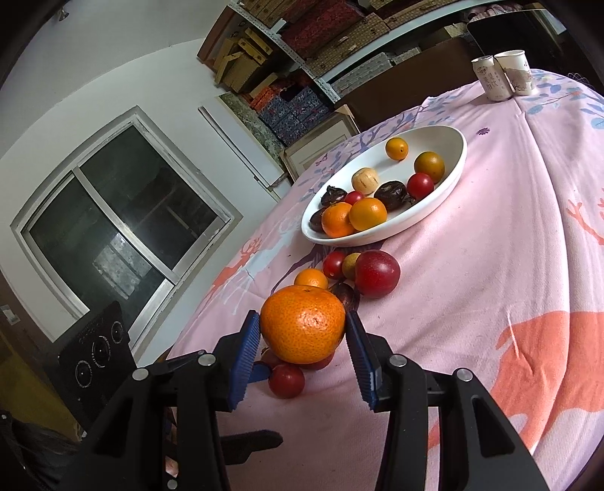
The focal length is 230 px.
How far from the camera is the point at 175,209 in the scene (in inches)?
51.71

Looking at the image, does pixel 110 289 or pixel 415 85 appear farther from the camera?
pixel 110 289

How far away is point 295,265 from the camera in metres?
0.34

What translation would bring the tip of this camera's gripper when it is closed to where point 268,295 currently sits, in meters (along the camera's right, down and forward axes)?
(-0.052, 0.017, 0.200)

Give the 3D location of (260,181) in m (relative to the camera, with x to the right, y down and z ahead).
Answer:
(-0.312, -0.543, 1.588)

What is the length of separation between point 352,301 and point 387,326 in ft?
0.14

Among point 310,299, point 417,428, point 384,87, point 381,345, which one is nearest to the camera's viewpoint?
point 417,428

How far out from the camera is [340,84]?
1.09m

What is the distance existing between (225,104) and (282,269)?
5.423ft

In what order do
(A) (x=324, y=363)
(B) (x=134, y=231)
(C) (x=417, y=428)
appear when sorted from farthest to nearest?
(B) (x=134, y=231), (A) (x=324, y=363), (C) (x=417, y=428)

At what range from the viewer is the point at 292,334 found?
11.0cm

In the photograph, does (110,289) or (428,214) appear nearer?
(428,214)

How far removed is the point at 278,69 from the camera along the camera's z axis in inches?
53.05

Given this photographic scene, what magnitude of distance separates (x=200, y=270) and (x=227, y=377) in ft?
4.33

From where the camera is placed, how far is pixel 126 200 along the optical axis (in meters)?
1.10

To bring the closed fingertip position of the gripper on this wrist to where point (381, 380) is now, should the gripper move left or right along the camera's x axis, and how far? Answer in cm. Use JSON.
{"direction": "right", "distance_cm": 2.5}

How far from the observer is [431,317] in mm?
138

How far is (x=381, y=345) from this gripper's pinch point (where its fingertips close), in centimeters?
5.2

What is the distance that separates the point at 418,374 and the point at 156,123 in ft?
5.77

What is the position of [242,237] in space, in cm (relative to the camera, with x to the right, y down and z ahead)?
(-40.1, -13.4, 147.3)

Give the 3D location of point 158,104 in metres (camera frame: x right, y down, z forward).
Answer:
(-1.022, -1.075, 1.125)

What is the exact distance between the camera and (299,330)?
0.11 metres

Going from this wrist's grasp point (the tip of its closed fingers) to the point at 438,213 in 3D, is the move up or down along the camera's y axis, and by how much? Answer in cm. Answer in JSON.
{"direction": "up", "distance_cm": 8.0}

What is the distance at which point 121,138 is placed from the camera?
1043 millimetres

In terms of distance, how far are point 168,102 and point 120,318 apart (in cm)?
174.6

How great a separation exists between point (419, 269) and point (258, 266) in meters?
0.31

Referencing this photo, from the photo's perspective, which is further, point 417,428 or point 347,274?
point 347,274
